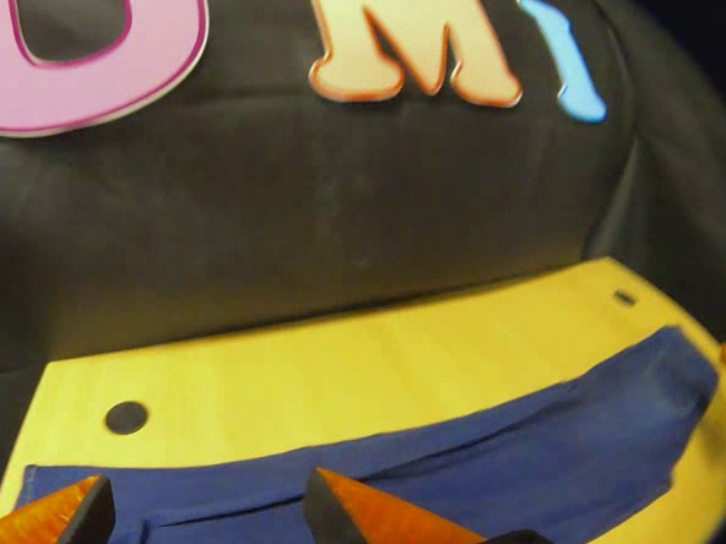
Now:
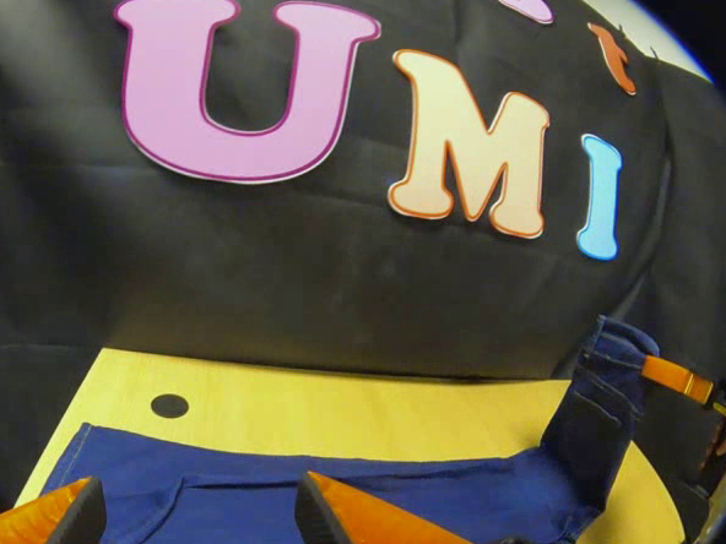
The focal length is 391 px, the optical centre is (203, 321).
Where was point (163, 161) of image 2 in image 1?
[5, 129]
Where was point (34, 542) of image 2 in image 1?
on the gripper
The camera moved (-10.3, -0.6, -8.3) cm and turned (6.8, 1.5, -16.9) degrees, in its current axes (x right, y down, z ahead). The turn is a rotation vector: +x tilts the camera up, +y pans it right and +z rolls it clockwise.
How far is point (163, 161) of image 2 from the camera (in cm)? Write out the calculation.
Same point in image 1: (5, 129)
Lens distortion: too large to triangulate
Depth ≈ 45.3 cm
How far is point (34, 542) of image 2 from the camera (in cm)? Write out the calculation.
Same point in image 1: it moves with the camera, so can't triangulate
Depth ≈ 9.2 cm
